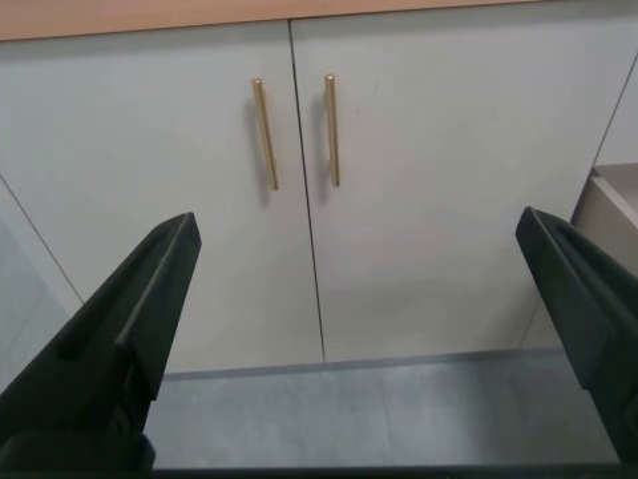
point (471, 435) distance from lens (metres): 0.87
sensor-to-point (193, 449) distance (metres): 0.88
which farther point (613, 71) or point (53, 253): point (53, 253)
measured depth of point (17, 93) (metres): 0.49
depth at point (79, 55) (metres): 0.47
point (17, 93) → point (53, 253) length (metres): 0.24
